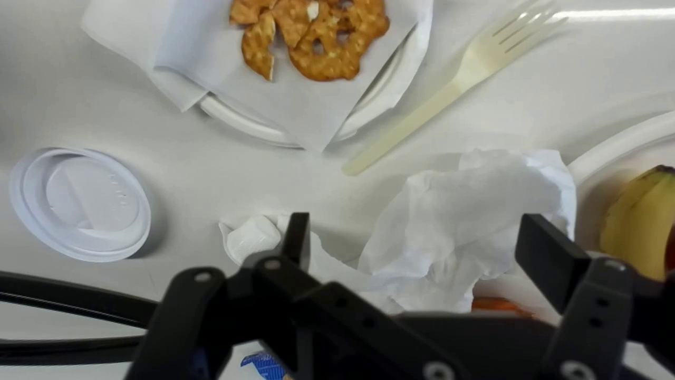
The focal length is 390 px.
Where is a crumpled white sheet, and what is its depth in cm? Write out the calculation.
Location: (453, 221)
Edges: (430, 171), (501, 274)
Apparent size = √((501 − 430)² + (274 − 171)²) = 125 px
True size ≈ 7.2 cm
Depth = focal length × true size ÷ apparent size = 390 × 7.2 ÷ 125 = 22.5 cm
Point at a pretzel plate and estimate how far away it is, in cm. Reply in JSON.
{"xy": [247, 124], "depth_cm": 23.6}
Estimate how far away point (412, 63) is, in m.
0.21
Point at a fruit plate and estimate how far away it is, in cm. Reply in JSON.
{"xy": [623, 140], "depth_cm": 22.7}
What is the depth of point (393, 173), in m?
0.26
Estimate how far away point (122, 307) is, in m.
0.32
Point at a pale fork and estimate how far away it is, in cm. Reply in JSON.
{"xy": [422, 114], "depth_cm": 23.5}
